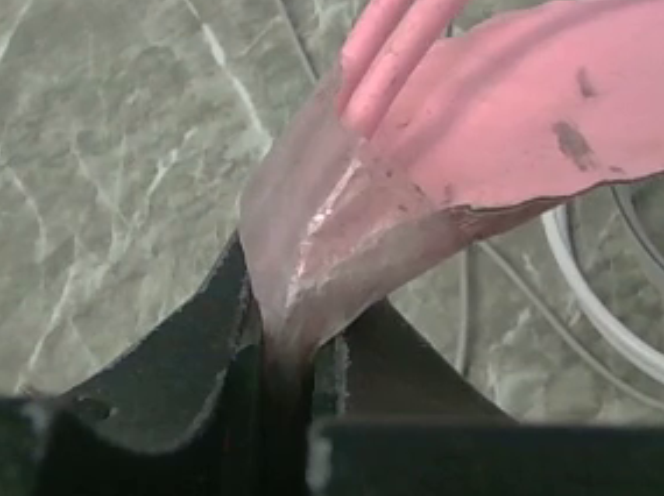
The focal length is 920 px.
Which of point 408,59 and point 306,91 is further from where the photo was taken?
point 306,91

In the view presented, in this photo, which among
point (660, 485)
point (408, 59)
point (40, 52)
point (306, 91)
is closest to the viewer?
point (660, 485)

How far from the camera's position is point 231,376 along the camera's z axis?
0.089m

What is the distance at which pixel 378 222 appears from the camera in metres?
0.103

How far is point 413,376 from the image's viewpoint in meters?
0.090

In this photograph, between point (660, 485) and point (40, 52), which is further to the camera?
point (40, 52)

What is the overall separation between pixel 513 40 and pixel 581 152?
0.020 m

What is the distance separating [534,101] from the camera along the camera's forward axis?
110 millimetres

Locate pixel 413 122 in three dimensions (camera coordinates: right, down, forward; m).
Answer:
(0.010, -0.016, 0.112)

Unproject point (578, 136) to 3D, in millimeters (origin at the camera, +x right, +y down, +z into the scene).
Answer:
(29, -13, 106)

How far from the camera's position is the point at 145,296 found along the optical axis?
0.439 metres

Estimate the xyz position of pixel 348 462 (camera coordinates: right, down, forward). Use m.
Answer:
(0.001, 0.008, 0.035)

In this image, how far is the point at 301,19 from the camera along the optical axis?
1.576ft

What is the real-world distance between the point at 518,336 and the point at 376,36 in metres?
0.283

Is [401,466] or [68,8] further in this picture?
[68,8]

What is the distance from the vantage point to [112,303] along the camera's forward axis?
0.441m

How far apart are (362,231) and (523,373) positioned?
0.292 m

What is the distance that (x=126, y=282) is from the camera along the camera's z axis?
444 mm

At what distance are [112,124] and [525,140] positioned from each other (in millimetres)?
406

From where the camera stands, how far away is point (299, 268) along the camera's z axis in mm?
103

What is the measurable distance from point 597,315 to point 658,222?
5.3cm

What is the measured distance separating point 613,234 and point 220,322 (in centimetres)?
31.8

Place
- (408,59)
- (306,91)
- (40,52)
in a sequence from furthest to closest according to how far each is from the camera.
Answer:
1. (40,52)
2. (306,91)
3. (408,59)
